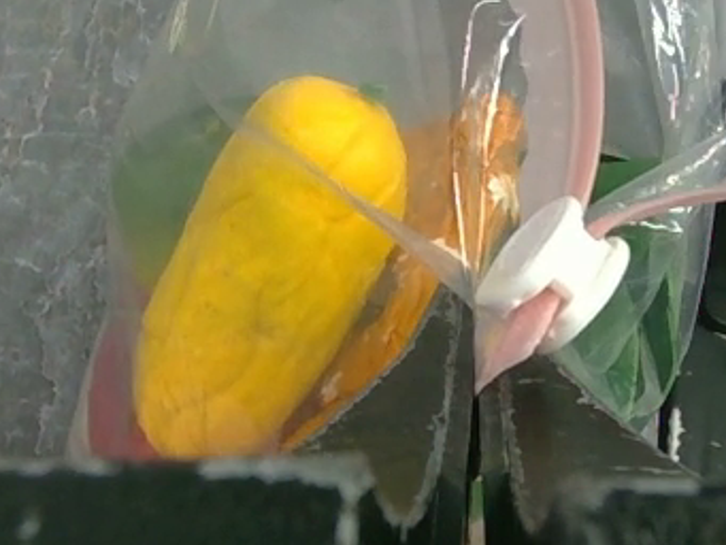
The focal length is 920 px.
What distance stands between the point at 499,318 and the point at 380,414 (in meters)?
0.026

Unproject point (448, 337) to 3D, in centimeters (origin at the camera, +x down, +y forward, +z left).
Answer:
(0.8, 11.3, -1.1)

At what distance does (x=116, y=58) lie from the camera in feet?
1.610

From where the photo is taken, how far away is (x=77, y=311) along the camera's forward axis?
407 mm

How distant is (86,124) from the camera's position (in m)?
0.463

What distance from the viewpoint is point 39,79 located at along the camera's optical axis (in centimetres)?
47.3

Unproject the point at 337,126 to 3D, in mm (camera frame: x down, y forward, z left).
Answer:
(-32, 199, 5)

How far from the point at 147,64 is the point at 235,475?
0.475 m

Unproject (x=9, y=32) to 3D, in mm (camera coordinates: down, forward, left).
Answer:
(-123, 487, 178)

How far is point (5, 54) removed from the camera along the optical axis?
1.567ft

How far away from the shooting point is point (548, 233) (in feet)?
0.360

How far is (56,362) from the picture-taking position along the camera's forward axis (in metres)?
0.393

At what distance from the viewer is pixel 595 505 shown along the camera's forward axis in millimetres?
34

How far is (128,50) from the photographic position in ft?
1.624
